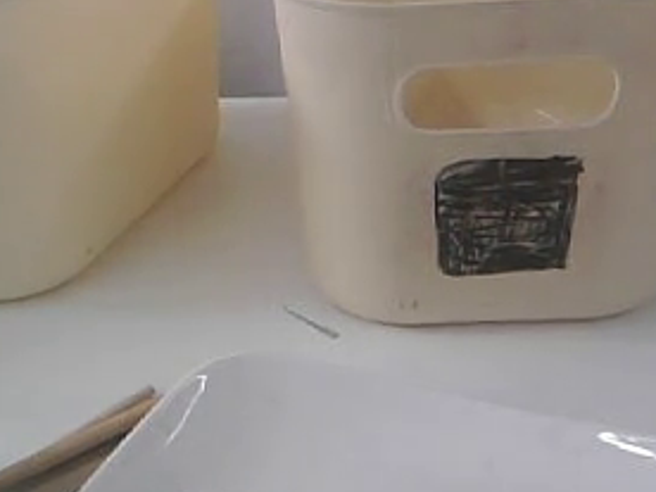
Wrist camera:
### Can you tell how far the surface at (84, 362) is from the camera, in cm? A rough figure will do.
Approx. 47 centimetres

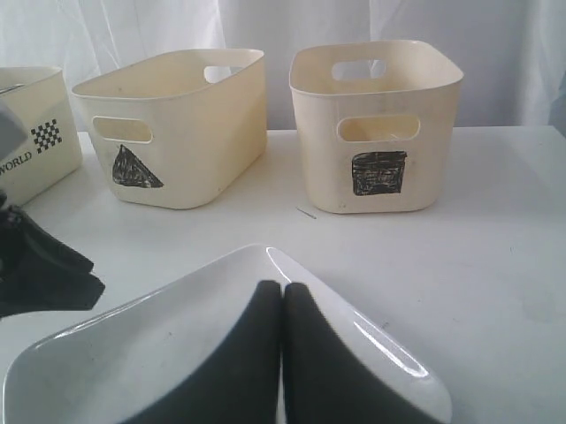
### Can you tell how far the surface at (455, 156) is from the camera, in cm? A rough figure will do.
Approx. 58 centimetres

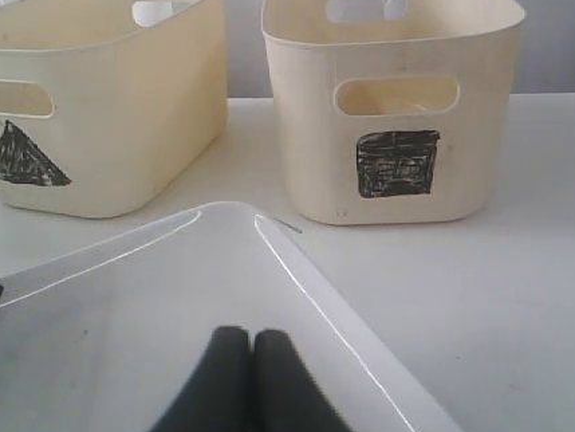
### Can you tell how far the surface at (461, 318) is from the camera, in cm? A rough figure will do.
Approx. 39 centimetres

